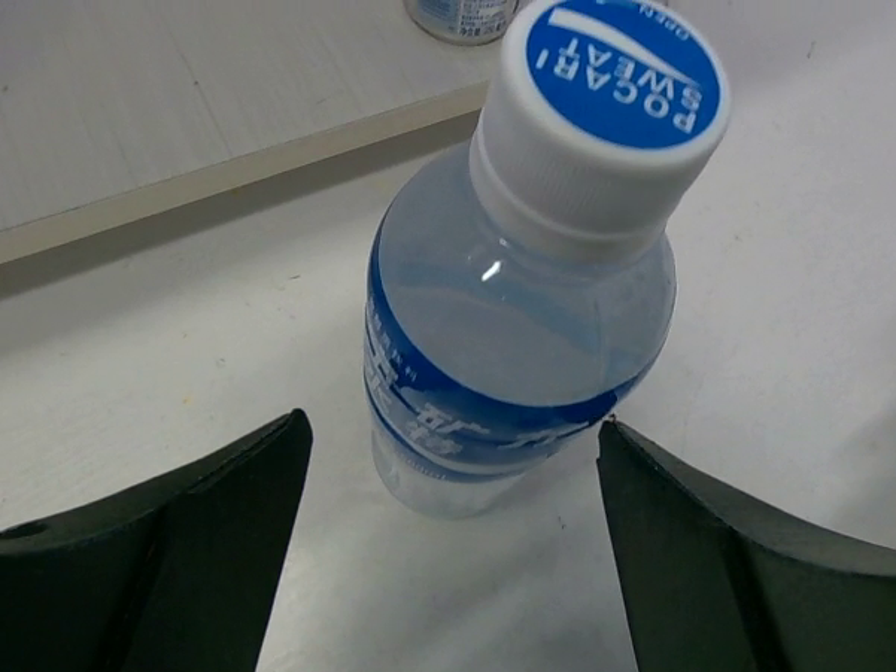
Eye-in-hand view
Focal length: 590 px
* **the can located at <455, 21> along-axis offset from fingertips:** 188 mm
